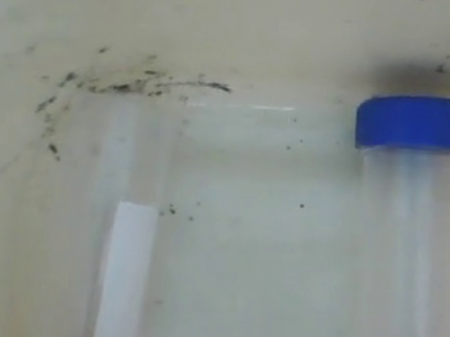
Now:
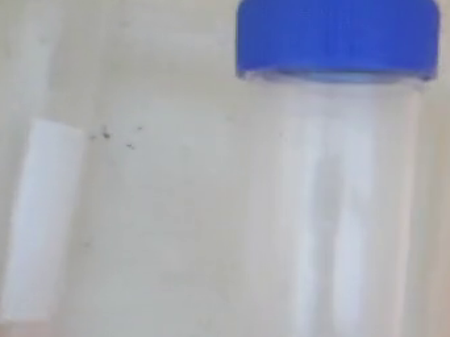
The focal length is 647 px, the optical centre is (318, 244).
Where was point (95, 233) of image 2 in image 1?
[164, 293]
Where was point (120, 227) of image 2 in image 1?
[184, 287]
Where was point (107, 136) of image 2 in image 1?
[173, 211]
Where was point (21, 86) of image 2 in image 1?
[105, 177]
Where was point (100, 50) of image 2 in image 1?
[167, 145]
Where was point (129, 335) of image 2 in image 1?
out of view
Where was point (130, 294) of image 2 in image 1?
out of view
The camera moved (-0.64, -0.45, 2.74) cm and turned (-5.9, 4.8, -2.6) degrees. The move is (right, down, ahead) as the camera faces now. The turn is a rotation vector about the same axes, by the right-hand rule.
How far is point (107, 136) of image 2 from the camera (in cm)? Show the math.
Match in image 1: (173, 211)
Lens distortion: small
With the camera's turn undone = (173, 211) rotated by (5.9, -4.8, 2.6) degrees = (116, 134)
Disparity in x = 116 - 107 = 9 px, too small to triangulate
Depth ≈ 15.6 cm
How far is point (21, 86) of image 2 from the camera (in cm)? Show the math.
Match in image 1: (105, 177)
Lens distortion: small
With the camera's turn undone = (105, 177) rotated by (5.9, -4.8, 2.6) degrees = (44, 94)
Disparity in x = 44 - 21 = 23 px
Pixels from centre = 44 - 318 = -274 px
Depth = (focal length * move right - pixels from centre * move ahead) / disparity = (647 * (-0.64) - (-274) * 2.74) / 23 = (-414.08 - (-750.76)) / 23 = 336.68 / 23 = 14.6 cm
